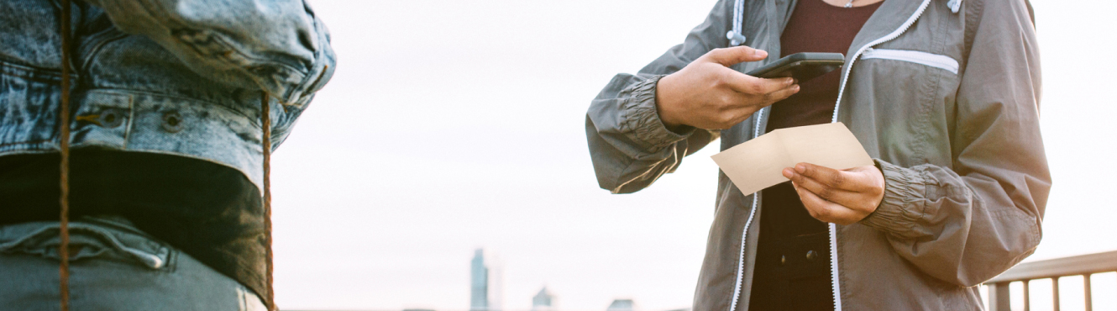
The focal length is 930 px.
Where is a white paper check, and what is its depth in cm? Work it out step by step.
Pixel: (789, 152)
Opposite edges: (720, 166), (859, 142)
Apparent size = √((859 − 720)² + (166 − 142)²) = 141 px
True size ≈ 16.1 cm
Depth = focal length × true size ÷ apparent size = 930 × 16.1 ÷ 141 = 106.2 cm
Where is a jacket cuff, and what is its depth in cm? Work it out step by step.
Pixel: (648, 118)
Opposite edges: (631, 86), (663, 148)
Apparent size = √((663 − 631)² + (148 − 86)²) = 70 px
True size ≈ 8.8 cm
Depth = focal length × true size ÷ apparent size = 930 × 8.8 ÷ 70 = 116.9 cm
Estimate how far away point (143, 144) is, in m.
0.824
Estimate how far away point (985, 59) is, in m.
1.095
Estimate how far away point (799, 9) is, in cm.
130.6
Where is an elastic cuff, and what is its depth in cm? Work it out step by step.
Pixel: (898, 200)
Opposite edges: (893, 233), (904, 168)
Apparent size = √((904 − 893)² + (233 − 168)²) = 66 px
True size ≈ 7.2 cm
Depth = focal length × true size ÷ apparent size = 930 × 7.2 ÷ 66 = 101.5 cm
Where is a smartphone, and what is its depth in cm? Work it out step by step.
Pixel: (801, 66)
Opposite edges: (747, 74), (845, 60)
Apparent size = √((845 − 747)² + (74 − 60)²) = 99 px
True size ≈ 11.1 cm
Depth = focal length × true size ÷ apparent size = 930 × 11.1 ÷ 99 = 104.3 cm
